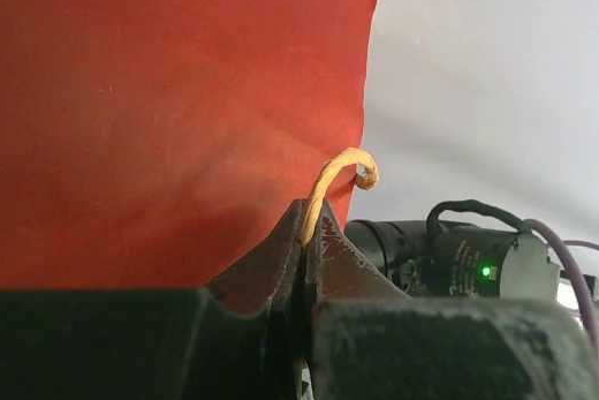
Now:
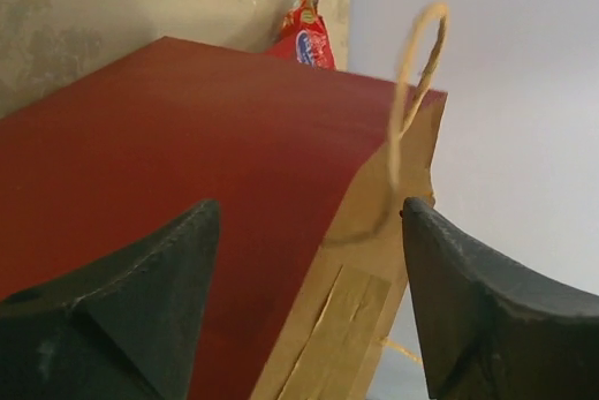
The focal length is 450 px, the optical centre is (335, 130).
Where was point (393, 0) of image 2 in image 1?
out of view
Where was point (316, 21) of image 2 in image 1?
out of view
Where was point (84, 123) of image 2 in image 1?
out of view
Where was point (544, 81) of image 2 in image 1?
out of view
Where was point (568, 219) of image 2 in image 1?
[580, 9]
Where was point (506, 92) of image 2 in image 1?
out of view
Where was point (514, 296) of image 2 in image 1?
on the gripper
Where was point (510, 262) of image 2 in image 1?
on the gripper
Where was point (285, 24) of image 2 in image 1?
out of view
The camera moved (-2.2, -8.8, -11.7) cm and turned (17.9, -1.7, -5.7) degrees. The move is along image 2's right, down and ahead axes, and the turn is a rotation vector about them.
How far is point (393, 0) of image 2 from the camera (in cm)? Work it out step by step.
In image 1: out of view, so can't triangulate
Estimated depth ≈ 81.3 cm
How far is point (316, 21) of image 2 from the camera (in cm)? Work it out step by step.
In image 1: out of view, so can't triangulate
Estimated depth ≈ 60.2 cm
